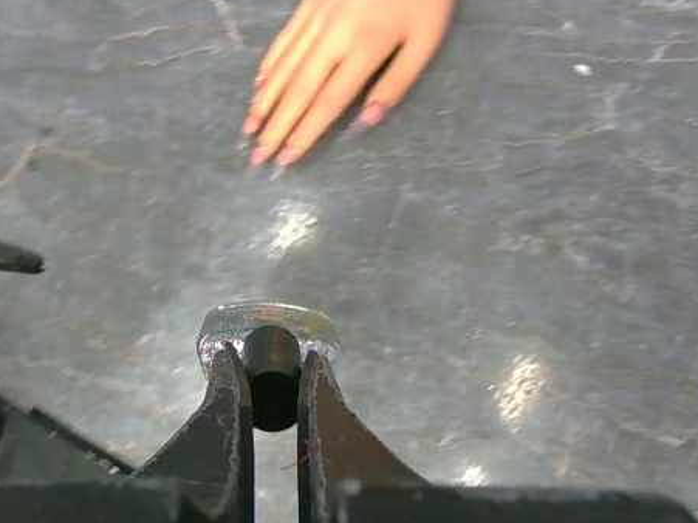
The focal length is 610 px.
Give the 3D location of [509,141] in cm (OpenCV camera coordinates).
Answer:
(9.4, -7.0, 37.0)

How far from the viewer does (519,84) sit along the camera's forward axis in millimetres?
370

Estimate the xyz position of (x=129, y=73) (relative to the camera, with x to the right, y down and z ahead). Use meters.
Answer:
(-0.153, -0.131, 0.411)

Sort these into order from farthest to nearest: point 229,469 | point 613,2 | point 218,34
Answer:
point 218,34 > point 613,2 > point 229,469

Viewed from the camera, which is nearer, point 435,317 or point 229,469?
point 229,469

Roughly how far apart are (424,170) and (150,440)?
0.255 metres

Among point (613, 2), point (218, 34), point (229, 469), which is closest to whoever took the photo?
point (229, 469)

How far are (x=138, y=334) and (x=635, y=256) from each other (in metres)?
0.314

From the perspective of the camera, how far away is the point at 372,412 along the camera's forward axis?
378mm

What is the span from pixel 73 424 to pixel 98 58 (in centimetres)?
26.2

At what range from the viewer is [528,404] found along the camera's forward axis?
36.4cm

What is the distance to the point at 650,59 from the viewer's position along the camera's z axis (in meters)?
0.359

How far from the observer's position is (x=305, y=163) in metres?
0.389

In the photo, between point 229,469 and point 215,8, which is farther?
point 215,8

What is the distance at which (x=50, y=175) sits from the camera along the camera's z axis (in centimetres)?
41.9

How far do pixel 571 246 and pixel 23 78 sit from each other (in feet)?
1.287

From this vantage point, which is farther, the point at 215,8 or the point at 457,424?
the point at 215,8

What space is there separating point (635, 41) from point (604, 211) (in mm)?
97

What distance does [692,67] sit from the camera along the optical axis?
1.168 feet

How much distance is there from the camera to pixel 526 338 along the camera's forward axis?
365mm

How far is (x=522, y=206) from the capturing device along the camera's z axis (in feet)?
1.207

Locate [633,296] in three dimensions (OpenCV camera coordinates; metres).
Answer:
(0.160, 0.020, 0.357)

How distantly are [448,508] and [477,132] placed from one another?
0.358 meters
